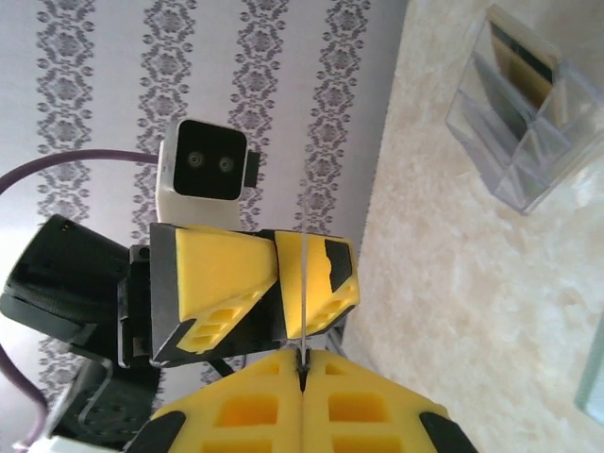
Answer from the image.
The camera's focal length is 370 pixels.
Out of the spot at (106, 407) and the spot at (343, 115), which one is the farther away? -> spot at (343, 115)
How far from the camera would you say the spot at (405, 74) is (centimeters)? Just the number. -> 52.7
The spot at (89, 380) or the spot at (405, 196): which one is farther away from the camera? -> spot at (405, 196)
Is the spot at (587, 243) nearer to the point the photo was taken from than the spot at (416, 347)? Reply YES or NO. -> YES
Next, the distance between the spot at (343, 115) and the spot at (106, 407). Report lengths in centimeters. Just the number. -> 53.2
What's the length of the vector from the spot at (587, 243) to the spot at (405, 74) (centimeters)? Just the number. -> 36.4
